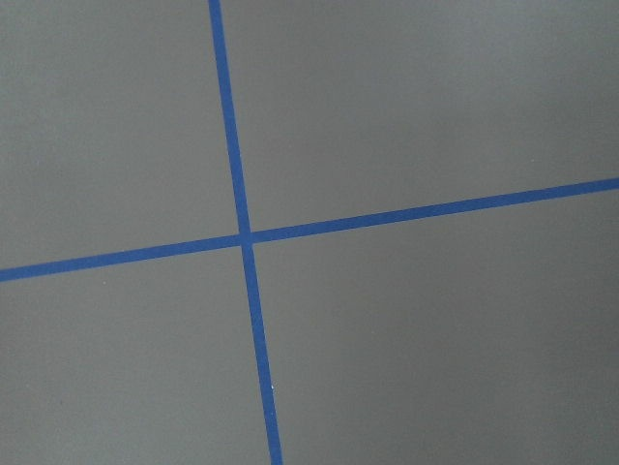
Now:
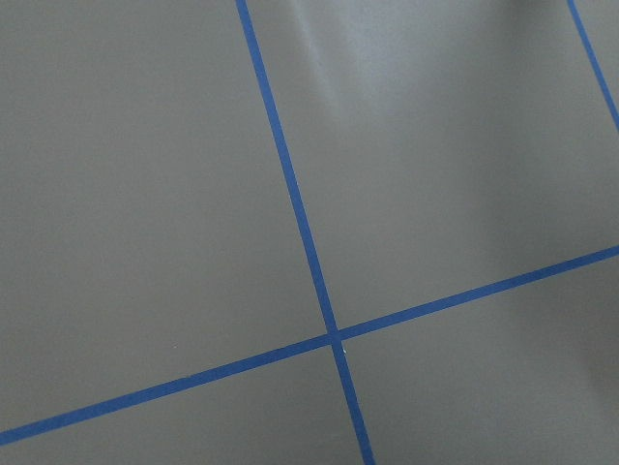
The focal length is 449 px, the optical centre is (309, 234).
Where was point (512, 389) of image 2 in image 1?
out of view
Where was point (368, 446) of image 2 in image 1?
out of view
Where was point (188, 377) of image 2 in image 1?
[535, 190]
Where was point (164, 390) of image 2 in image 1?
[514, 199]
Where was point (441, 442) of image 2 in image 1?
out of view
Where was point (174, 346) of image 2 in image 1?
[524, 160]
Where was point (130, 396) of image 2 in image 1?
[483, 200]
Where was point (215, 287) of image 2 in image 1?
[564, 110]
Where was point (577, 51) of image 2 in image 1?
out of view
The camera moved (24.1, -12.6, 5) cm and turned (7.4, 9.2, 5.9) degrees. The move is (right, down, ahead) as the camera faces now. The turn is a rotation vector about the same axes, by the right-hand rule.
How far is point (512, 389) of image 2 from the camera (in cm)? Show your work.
Match in image 1: out of view, so can't triangulate
Depth ≈ 43.9 cm
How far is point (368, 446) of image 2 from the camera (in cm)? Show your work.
Match in image 1: out of view, so can't triangulate
Depth ≈ 40.5 cm
